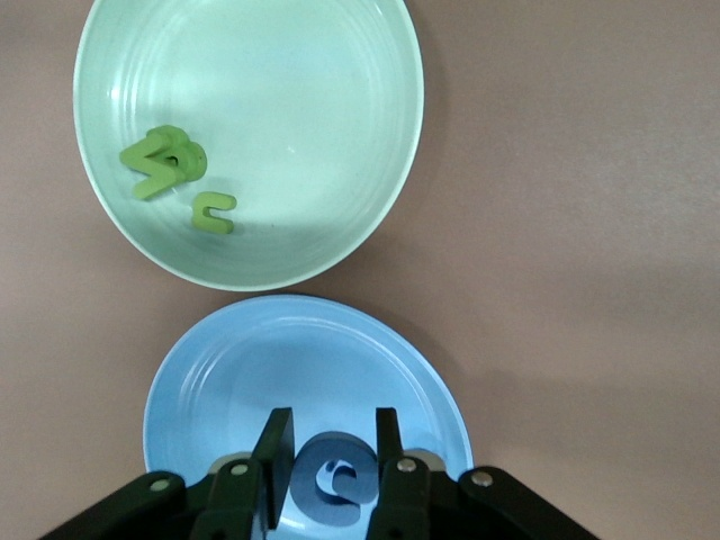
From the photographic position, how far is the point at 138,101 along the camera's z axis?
0.257 metres

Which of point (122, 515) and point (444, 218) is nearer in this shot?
point (122, 515)

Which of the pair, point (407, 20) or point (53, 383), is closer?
point (407, 20)

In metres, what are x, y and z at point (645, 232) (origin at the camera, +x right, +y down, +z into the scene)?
(0.148, -0.021, 0.226)

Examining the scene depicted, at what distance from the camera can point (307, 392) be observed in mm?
271

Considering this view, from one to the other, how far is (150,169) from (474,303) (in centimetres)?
20.1

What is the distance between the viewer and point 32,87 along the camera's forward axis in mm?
280

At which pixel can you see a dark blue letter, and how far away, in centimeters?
(334, 477), 13.5 centimeters

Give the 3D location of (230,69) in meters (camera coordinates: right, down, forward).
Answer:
(-0.077, -0.117, 0.250)

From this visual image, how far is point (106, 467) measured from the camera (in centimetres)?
31.0

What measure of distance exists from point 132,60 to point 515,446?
0.316 m

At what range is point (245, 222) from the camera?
26.0 centimetres

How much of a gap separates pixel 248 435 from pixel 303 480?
0.536 feet

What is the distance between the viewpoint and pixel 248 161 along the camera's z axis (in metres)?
0.257

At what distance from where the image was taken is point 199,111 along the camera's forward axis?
258 mm

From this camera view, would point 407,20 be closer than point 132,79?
Yes

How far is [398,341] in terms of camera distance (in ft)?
0.795

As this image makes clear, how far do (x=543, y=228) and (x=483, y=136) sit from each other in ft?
0.195
